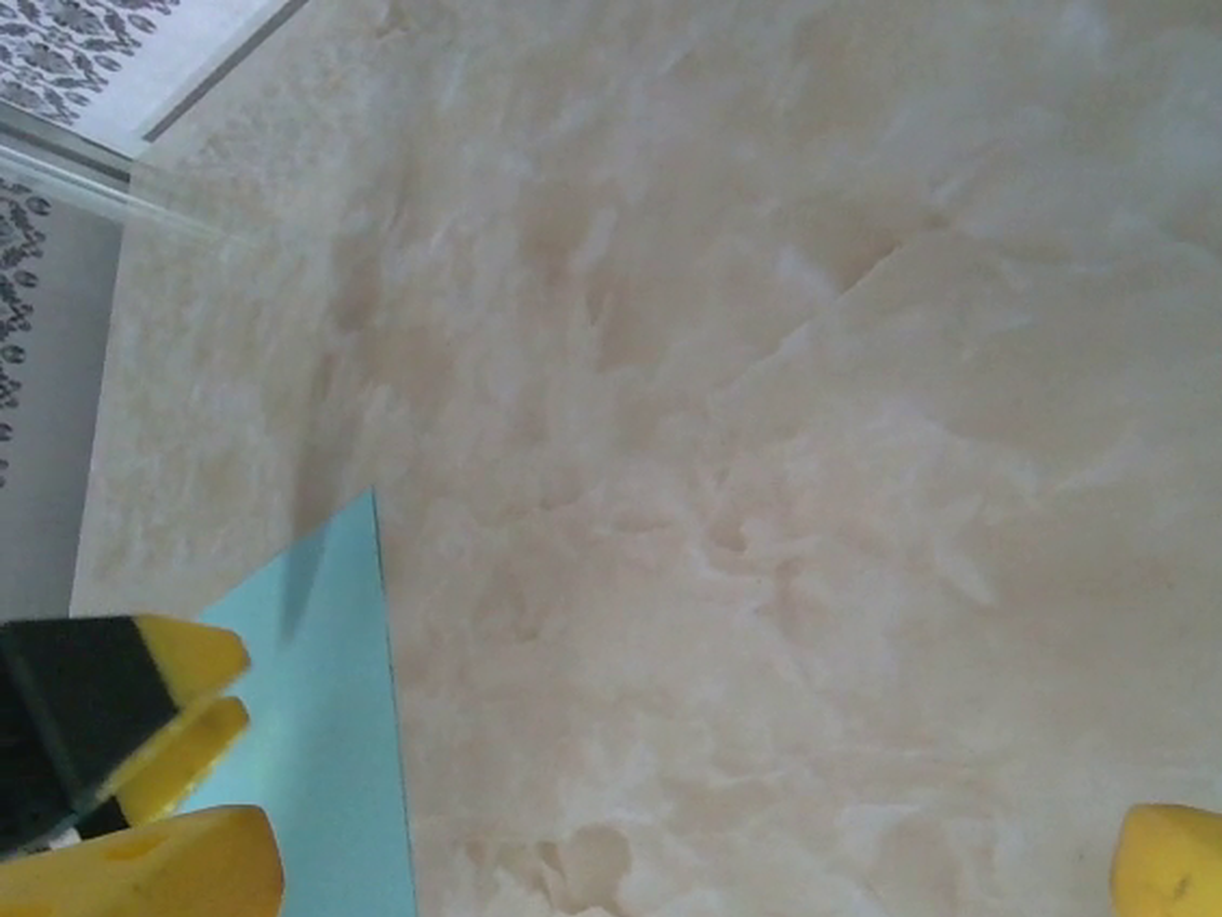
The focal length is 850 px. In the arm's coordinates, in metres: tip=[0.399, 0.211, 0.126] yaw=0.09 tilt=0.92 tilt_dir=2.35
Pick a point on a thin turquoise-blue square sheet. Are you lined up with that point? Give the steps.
Thin turquoise-blue square sheet: pixel (314, 758)
Spot straight below the gripper: (1040, 782)
Error right in the image ≈ -0.299 m
Error up in the image ≈ -0.004 m
Image right, in the arm's axes = (cos(yaw), sin(yaw)) = (cos(0.09), sin(0.09)) = (0.996, 0.090)
Image up, in the arm's axes = (-sin(yaw), cos(yaw)) = (-0.090, 0.996)
Move = error right * image right + error up * image up = -0.299 * (0.996, 0.090) + (-0.004) * (-0.090, 0.996) = (-0.297, -0.031) m
New position = tip + move = (0.399, 0.211) + (-0.297, -0.031) = (0.102, 0.180) m
Distance to move = sqrt((-0.297)^2 + (-0.031)^2) = 0.299 m
Lined up (within 0.02 m)? 0.299 >= 0.02, so no
